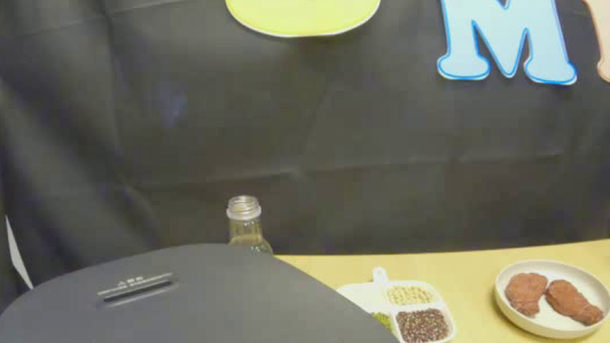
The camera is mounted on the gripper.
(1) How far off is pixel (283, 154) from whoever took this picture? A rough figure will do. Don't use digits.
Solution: Seventy centimetres
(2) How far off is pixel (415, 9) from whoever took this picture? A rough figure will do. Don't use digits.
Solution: Sixty-six centimetres
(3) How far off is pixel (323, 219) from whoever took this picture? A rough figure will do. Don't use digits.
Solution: Seventy-four centimetres
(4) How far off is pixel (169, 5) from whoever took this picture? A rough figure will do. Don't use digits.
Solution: Sixty-three centimetres
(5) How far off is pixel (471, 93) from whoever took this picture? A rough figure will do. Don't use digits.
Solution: Seventy centimetres
